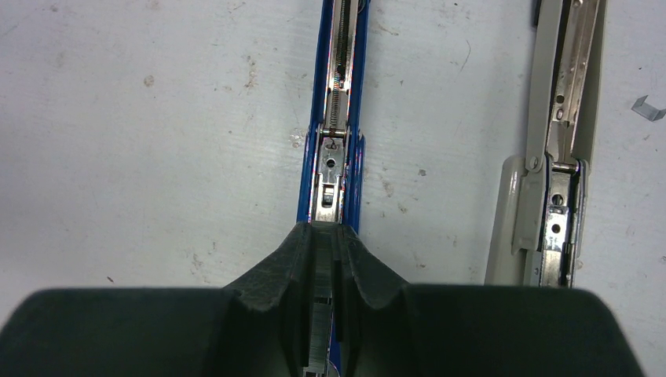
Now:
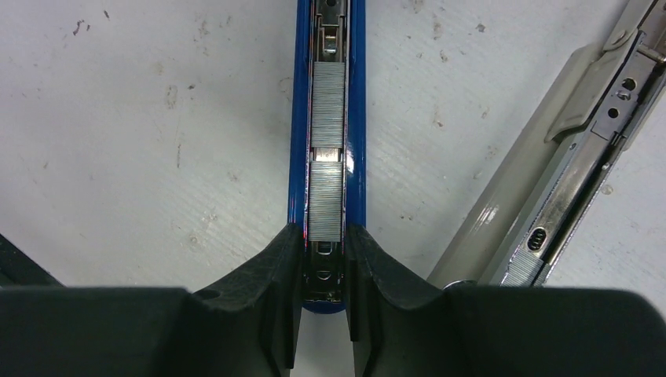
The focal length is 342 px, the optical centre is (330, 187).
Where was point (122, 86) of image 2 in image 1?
hidden
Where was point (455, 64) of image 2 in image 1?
[414, 211]
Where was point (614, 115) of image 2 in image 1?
[558, 229]
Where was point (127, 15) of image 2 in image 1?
[128, 274]
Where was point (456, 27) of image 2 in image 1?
[402, 180]
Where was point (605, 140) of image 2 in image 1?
[559, 252]
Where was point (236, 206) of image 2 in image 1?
out of view
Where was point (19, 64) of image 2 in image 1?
hidden
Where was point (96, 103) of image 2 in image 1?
hidden
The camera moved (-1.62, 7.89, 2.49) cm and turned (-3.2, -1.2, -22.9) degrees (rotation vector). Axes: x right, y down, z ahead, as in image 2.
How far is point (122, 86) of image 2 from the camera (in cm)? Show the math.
Match in image 1: hidden, so can't triangulate
Estimated depth ≈ 17.0 cm
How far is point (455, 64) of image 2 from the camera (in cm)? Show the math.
Match in image 1: (414, 211)
Lens distortion: small
Corrected for the turn = (414, 211) rotated by (3.2, 1.2, 22.9) degrees = (409, 225)
Disparity in y = 225 - 64 = 161 px
Pixels from centre = 225 - 187 = 38 px
Depth = (focal length · move down - pixels from centre · move ahead) / disparity = (342 · 7.89 - 38 · 2.49) / 161 = (2698.38 - 94.62) / 161 = 2603.76 / 161 = 16.2 cm
